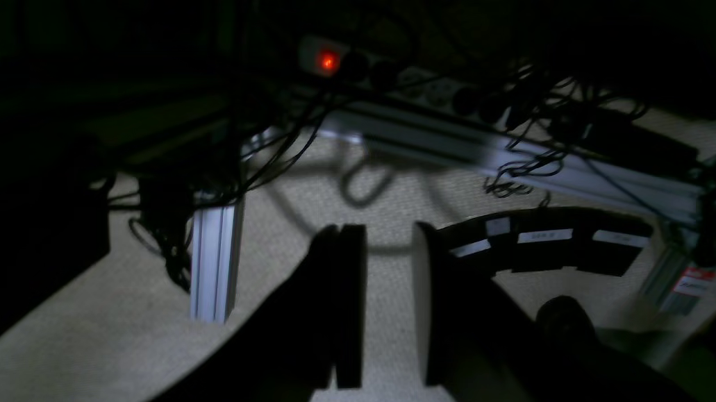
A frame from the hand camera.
the power strip z distance from camera (meters): 0.55
required jaw opening for the upright aluminium post (meters): 0.07
measured distance the long aluminium rail @ x=496, y=155 to the upright aluminium post @ x=214, y=257 (meters): 0.48
